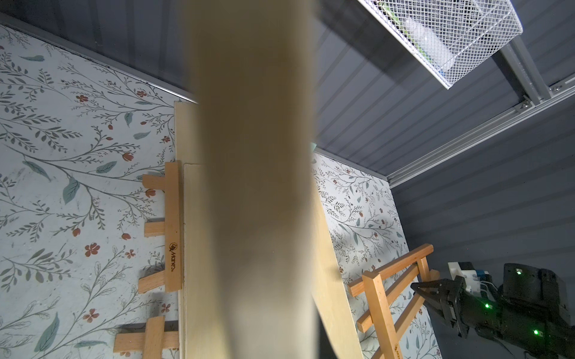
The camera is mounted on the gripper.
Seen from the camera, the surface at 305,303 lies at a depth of 8cm.
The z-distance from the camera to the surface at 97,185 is 32cm.
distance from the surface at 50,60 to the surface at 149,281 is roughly 41cm
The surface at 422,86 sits 51cm from the camera.
